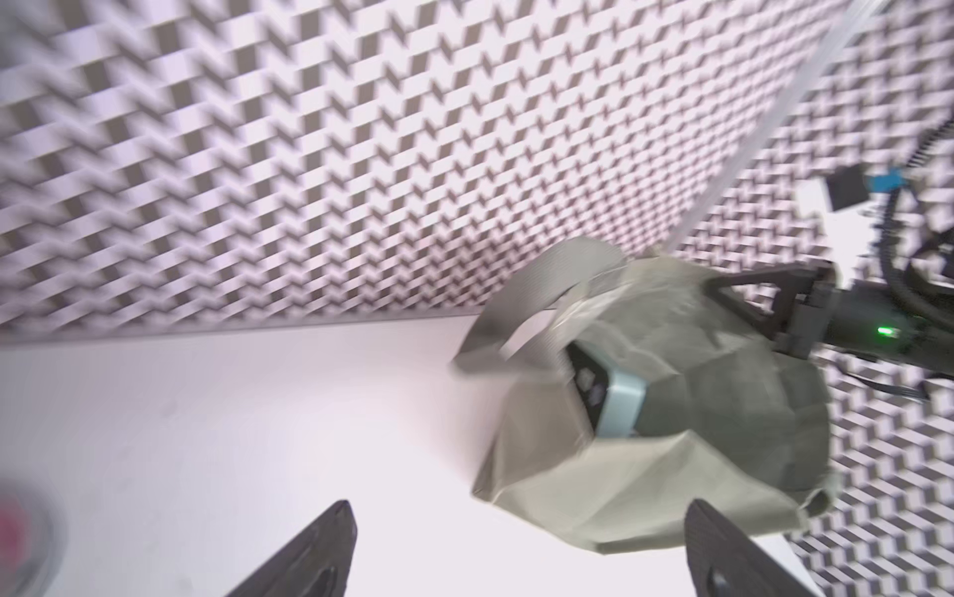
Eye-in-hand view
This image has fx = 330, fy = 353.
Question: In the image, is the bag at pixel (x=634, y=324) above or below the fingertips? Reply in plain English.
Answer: In the image, the bag at pixel (x=634, y=324) is above the fingertips.

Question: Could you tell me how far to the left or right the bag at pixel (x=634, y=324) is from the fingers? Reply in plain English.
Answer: Lining my fingers up with the bag at pixel (x=634, y=324) takes a sideways move of 16 centimetres to the right.

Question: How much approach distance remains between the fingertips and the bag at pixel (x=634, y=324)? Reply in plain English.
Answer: Along the gripper's pointing direction, the bag at pixel (x=634, y=324) lies ahead of the fingertips by 27 centimetres.

